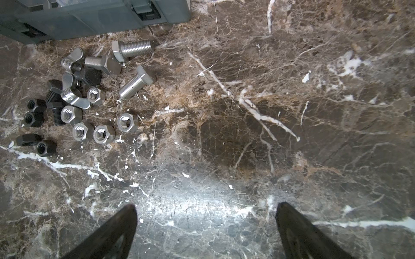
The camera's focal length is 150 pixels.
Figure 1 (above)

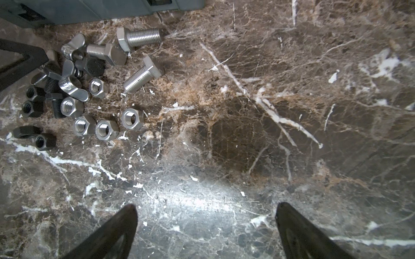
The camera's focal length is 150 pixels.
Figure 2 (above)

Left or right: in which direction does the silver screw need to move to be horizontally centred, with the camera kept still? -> right
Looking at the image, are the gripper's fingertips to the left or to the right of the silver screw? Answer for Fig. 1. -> right
